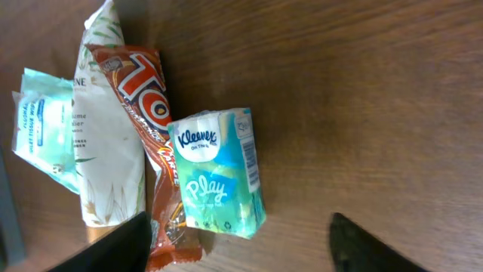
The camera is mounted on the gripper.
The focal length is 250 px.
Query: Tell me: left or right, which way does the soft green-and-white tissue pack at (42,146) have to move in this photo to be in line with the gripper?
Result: right
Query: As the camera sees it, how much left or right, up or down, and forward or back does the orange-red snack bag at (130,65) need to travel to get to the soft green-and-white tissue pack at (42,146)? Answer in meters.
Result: 0.124m left; 0.060m down; 0.077m forward
